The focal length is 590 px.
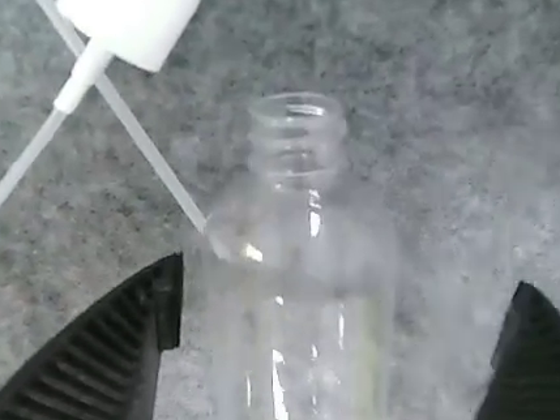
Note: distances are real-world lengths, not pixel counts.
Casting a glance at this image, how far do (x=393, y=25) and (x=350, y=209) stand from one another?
0.151 feet

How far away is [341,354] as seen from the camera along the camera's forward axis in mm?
163

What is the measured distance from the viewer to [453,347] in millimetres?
171

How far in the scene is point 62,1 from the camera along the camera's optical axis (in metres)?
0.109

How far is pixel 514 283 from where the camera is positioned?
0.534 feet

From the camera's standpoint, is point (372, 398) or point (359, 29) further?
point (372, 398)

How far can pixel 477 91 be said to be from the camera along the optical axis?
0.452ft

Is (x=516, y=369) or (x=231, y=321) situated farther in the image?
(x=231, y=321)

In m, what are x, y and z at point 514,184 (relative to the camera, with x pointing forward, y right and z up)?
(0.149, 0.058, 0.006)

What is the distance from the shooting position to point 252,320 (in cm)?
16.0

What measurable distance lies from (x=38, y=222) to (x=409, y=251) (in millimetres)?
96

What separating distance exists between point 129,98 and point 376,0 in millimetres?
60

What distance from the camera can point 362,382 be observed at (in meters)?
0.172

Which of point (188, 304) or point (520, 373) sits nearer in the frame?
point (520, 373)

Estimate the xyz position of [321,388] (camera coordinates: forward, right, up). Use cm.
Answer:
(16.5, 1.1, -4.9)

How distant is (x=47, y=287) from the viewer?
157 mm

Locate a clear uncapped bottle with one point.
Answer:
[300, 261]

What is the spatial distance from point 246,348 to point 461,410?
0.228ft
